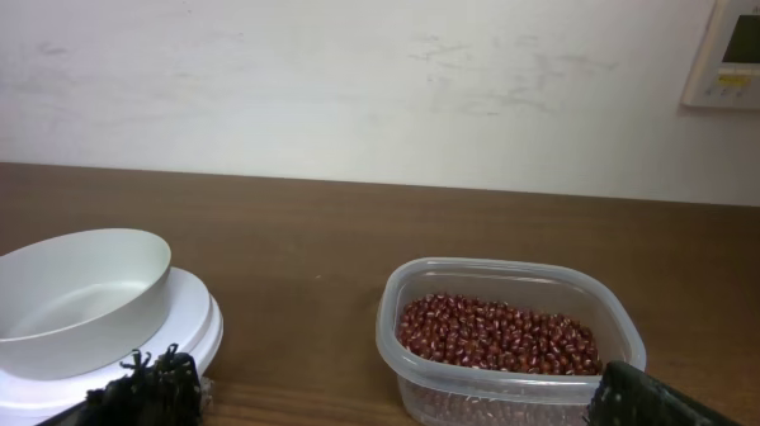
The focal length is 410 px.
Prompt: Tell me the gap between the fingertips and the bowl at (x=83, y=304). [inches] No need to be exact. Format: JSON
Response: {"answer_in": 13}

